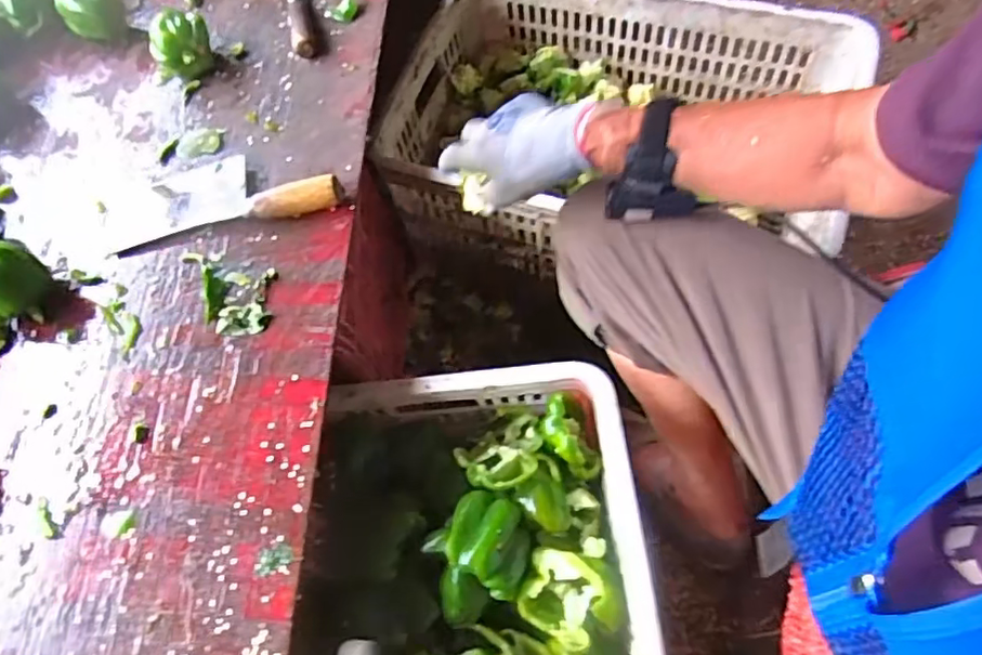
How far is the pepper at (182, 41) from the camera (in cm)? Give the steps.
Opposite edges: (182, 9), (182, 81)
Real size ≈ 8.3 cm
Apparent size = 81 - 9 = 72 px
Focal length ≈ 650 px
Depth = focal length · real size / apparent size = 650 · 8.3 / 72 = 74.9 cm
